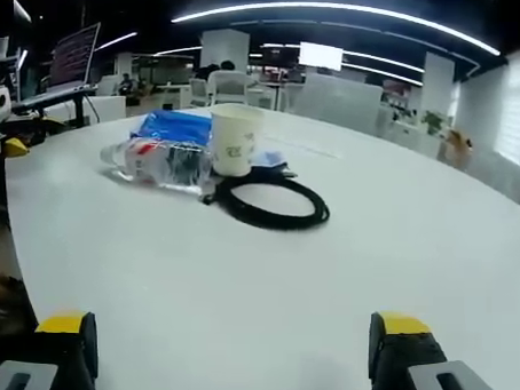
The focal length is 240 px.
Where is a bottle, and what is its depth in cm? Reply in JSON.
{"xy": [155, 166], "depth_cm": 30.4}
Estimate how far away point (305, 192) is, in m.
0.323
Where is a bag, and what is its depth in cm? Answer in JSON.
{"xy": [174, 126], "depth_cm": 38.0}
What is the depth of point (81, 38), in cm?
60.2
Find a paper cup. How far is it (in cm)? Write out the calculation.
Position in the image: (235, 140)
Edge pixels: (210, 140), (258, 140)
Apparent size = 258 − 210 = 48 px
True size ≈ 6.1 cm
Depth = focal length × true size / apparent size = 240 × 6.1 / 48 = 30.5 cm
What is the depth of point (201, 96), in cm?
309.5
